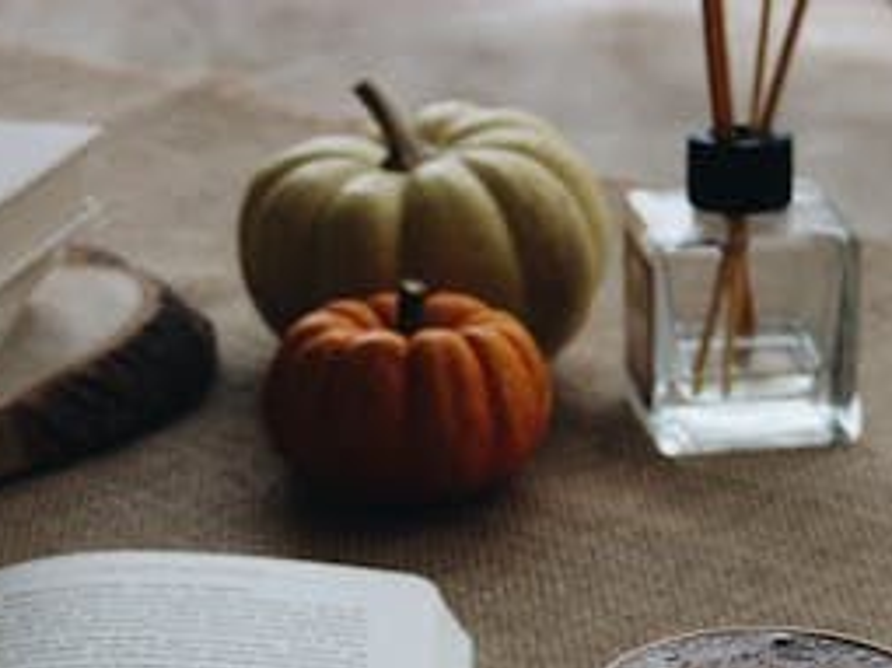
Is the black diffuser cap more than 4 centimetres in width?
No.
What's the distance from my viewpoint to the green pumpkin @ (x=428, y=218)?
Approx. 125 centimetres.
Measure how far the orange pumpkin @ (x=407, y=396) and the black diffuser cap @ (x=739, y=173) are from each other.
Approx. 11 centimetres.
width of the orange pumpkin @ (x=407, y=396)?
Approx. 8 centimetres.
